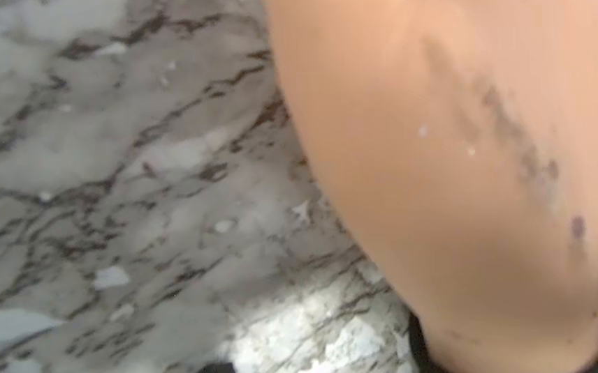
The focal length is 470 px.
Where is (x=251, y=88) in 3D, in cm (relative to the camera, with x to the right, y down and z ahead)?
(-0.8, -1.8, 9.5)

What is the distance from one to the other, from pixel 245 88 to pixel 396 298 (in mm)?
62

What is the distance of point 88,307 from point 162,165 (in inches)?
1.02

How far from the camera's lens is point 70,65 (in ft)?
0.282

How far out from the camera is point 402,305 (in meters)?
0.123

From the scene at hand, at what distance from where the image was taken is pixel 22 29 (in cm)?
8.3

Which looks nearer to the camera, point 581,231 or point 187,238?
point 581,231

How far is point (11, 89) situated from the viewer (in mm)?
85

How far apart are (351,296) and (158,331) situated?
4.0 centimetres

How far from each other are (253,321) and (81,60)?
0.188 feet

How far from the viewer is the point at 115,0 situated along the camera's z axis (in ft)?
0.277

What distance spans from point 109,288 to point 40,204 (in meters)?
0.018

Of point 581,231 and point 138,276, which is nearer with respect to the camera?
point 581,231

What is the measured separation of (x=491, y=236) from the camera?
73mm

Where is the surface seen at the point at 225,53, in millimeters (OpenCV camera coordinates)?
(-12, -23, 91)

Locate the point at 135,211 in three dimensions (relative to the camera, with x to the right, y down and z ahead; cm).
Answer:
(-2.7, 0.3, 9.6)

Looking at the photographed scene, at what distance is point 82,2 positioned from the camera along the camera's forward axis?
83mm

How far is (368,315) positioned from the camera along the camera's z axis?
11.9 cm

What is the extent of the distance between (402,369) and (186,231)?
0.067 metres

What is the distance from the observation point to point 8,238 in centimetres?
9.2
